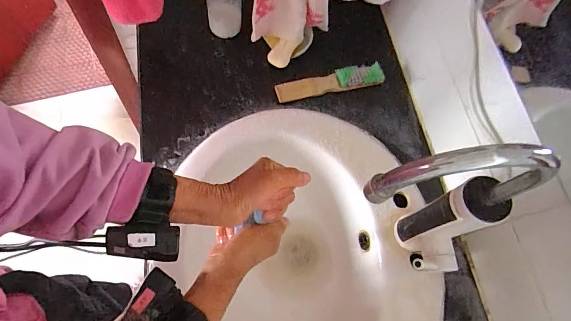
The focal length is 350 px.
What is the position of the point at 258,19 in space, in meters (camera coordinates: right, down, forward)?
(-0.047, -0.246, 0.616)

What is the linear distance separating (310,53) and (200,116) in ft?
0.798

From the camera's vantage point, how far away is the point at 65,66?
146.7 centimetres

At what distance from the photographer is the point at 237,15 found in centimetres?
65.0

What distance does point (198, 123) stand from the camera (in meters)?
0.620

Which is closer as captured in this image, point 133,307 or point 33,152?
point 33,152

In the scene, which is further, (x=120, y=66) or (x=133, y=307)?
(x=120, y=66)

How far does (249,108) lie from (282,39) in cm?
14.8

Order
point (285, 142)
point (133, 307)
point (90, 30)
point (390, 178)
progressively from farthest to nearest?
point (90, 30)
point (285, 142)
point (133, 307)
point (390, 178)

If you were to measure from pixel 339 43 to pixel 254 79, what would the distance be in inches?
7.12

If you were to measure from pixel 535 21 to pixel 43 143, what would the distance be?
0.875 meters

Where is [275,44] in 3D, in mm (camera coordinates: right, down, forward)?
(-19, -219, 668)

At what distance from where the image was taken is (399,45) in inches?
27.01

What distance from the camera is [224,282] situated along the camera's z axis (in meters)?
0.383

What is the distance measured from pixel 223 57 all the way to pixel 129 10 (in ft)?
0.582

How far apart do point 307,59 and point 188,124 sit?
0.255 meters

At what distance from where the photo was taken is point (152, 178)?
0.365 metres

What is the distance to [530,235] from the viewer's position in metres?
0.461

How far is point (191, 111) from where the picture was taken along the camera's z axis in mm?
631

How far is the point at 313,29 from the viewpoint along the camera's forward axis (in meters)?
0.668

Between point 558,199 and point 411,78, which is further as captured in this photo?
point 411,78

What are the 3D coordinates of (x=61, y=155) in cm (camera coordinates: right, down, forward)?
(-20.1, -0.5, 31.4)

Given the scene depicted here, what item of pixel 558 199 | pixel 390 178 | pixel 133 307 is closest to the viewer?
pixel 390 178
